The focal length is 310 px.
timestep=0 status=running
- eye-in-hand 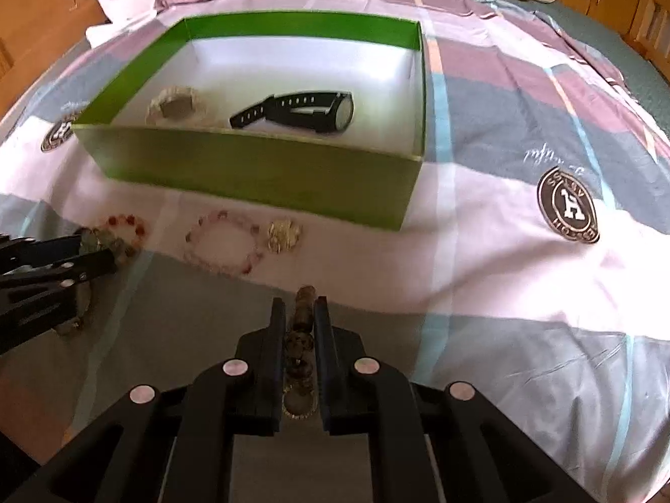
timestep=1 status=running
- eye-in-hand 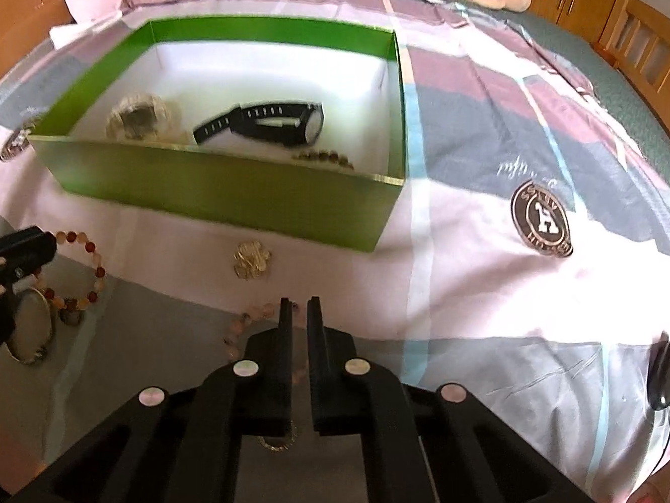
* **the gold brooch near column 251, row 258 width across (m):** 0.02
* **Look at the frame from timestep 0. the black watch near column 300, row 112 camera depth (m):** 0.25
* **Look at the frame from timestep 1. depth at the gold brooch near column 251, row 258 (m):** 0.19
